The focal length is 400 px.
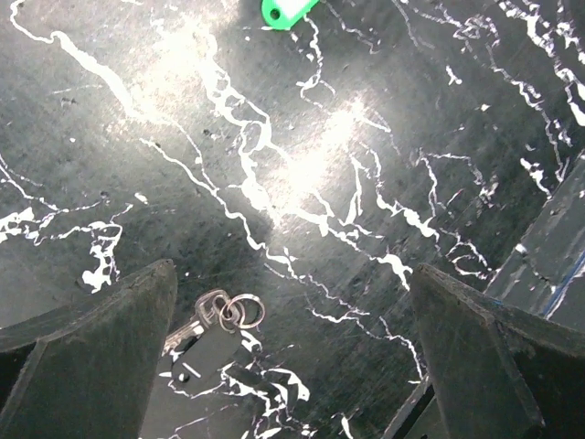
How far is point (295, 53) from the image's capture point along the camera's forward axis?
0.771 ft

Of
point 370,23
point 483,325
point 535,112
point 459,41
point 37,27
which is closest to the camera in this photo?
point 483,325

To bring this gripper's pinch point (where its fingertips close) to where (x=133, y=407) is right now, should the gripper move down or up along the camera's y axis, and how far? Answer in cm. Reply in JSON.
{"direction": "down", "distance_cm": 3.4}

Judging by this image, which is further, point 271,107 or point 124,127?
point 271,107

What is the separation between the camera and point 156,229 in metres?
0.220

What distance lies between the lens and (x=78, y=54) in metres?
0.201

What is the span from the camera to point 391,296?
273 millimetres

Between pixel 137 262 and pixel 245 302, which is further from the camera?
pixel 245 302

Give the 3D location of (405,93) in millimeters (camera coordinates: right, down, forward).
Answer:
(75, -83, 260)

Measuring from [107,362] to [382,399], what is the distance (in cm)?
23.2

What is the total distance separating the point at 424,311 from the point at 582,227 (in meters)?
0.278

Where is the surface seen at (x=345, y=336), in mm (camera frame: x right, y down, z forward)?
(36, 78, 264)

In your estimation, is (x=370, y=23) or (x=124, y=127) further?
(x=370, y=23)

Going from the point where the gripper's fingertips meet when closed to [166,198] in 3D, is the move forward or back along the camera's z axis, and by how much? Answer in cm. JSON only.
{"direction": "forward", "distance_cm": 7.1}

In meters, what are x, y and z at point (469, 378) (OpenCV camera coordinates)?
(0.045, 0.040, 0.099)

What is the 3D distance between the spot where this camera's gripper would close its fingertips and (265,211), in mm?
94

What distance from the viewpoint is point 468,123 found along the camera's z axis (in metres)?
0.278

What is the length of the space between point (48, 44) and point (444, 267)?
0.904 feet

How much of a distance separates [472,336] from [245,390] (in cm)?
18.4

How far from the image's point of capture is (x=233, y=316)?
239 mm

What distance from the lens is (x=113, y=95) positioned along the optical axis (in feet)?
0.680

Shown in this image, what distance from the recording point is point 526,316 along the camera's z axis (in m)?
0.091

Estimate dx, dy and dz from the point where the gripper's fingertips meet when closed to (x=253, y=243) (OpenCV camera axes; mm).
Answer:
(-23, -5, 89)

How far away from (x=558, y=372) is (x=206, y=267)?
192mm

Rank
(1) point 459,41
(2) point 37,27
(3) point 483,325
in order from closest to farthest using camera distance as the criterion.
(3) point 483,325 < (2) point 37,27 < (1) point 459,41

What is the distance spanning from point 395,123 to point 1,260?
238 mm

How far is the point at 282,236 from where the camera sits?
24.4 centimetres
